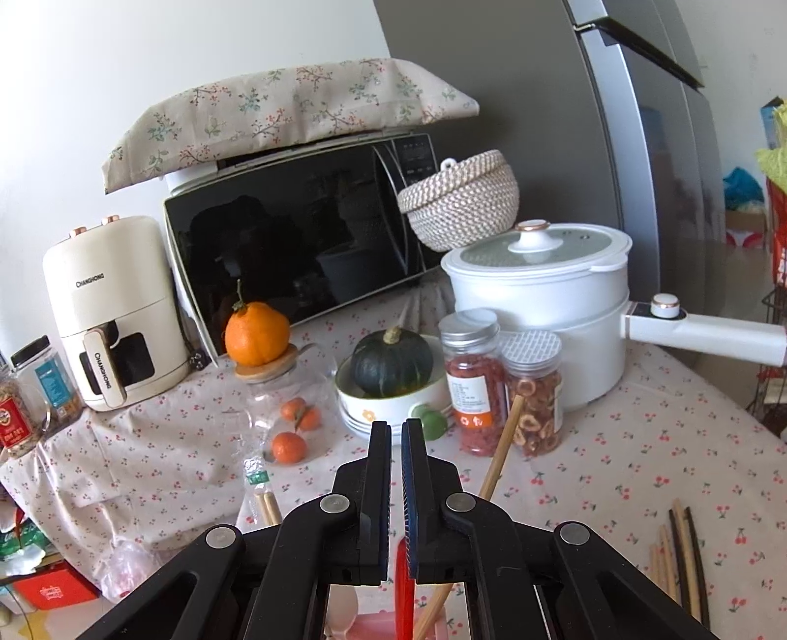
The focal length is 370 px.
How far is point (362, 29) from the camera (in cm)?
74.2
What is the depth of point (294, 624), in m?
0.04
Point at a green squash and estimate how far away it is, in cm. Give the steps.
Location: (392, 363)
Edge pixels: (353, 373), (431, 351)
Span in pixels = √((431 − 353)² + (373 − 351)²) = 81 px
Physical span ≈ 9.5 cm
Depth = focal length × physical span ÷ span in pixels = 370 × 9.5 ÷ 81 = 43.4 cm
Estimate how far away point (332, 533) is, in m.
0.07
